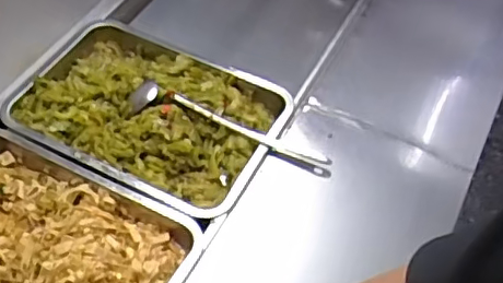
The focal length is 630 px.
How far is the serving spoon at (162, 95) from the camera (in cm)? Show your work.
Edge pixels: (129, 100), (331, 162)
Real span across the line of sight ≈ 29.2 cm
Span in the image = √((331 - 129)² + (162 - 100)²) = 211 px
Distance from the camera = focal length · real span / span in the image = 630 · 29.2 / 211 = 87.2 cm
